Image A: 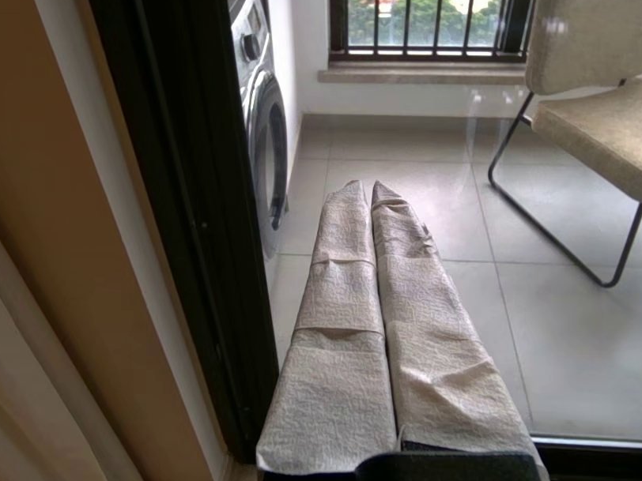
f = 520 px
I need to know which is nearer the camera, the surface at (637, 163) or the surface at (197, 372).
surface at (197, 372)
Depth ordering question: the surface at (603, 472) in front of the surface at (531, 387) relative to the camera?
Yes.
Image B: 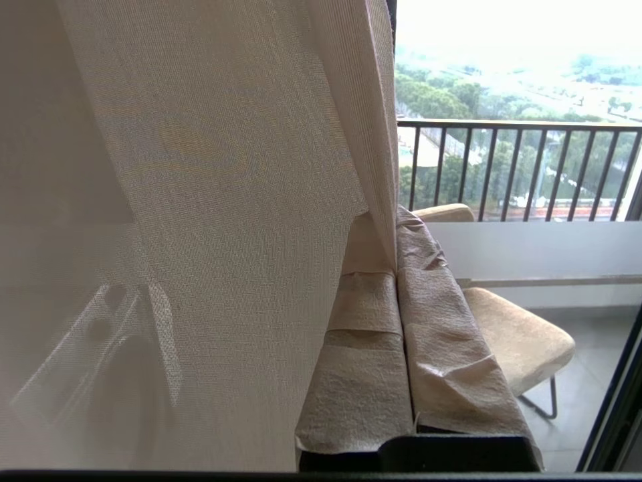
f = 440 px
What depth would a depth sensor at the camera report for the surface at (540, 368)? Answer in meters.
1.44
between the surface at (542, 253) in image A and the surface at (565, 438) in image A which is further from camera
surface at (542, 253) in image A
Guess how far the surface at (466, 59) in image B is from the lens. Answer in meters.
1.84
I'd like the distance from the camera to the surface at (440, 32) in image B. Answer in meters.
1.80
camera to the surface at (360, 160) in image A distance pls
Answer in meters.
2.05
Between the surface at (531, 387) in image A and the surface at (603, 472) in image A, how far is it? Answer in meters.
0.25
